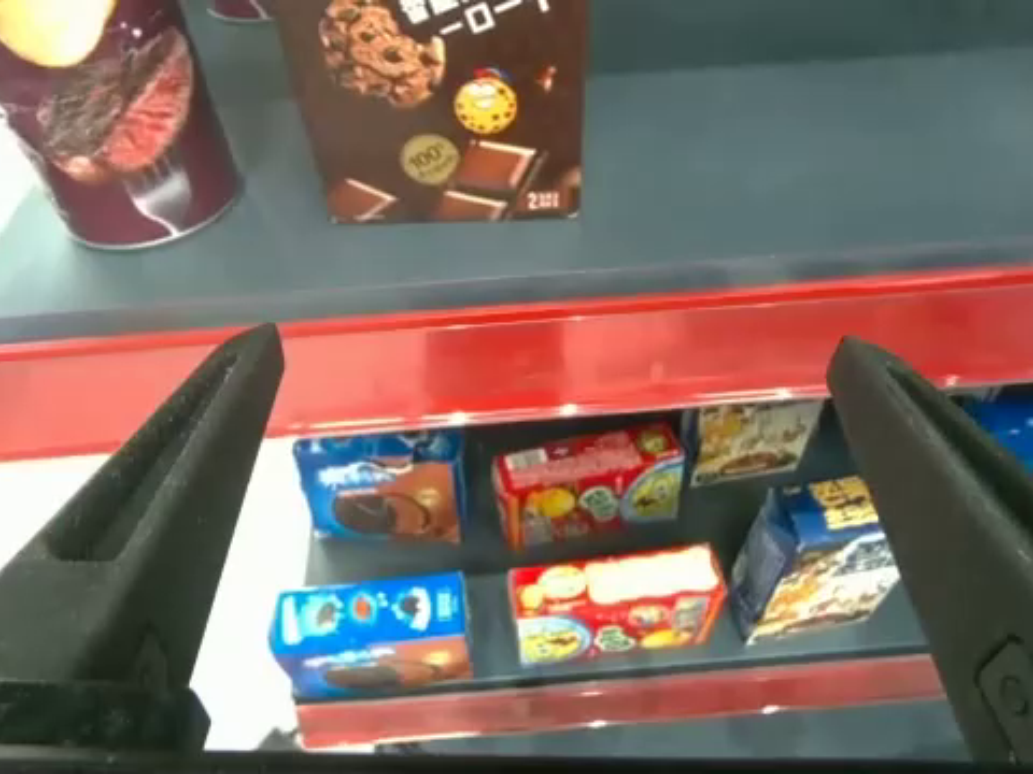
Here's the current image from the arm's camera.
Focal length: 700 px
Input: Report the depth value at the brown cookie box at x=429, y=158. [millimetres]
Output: 257 mm
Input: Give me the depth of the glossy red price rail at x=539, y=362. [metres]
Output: 0.255 m
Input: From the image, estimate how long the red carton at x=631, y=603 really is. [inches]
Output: 6.4 in
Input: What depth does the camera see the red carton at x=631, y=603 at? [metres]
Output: 0.531 m
